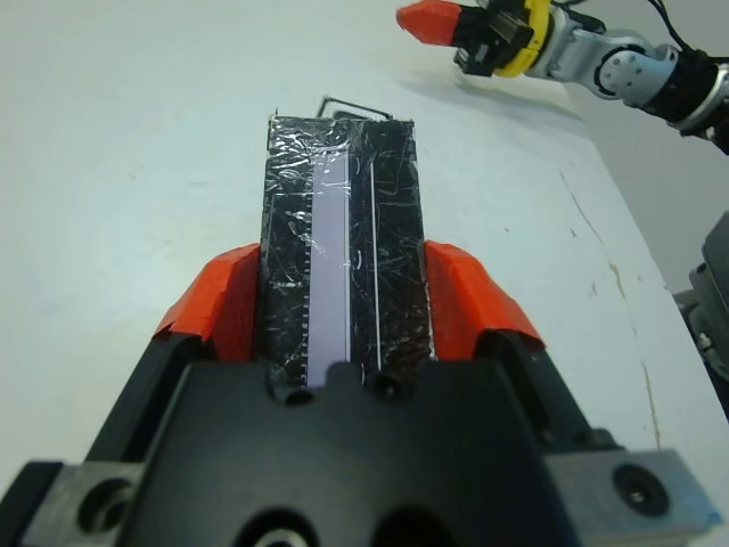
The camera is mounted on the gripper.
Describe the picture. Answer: A gripper with red fingertips holds a shiny, dark rectangular object over a white surface, while another robot arm reaches in at the top right.
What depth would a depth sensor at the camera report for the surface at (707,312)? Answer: Around 26.3 cm
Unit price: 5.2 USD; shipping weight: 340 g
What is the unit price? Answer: The unit price is 5.2 USD.
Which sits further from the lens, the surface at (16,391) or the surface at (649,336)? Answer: The surface at (649,336)
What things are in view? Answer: A black plastic-wrapped object with a pale stripe, a gripper with red fingertips, part of another robot arm, and a white surface.
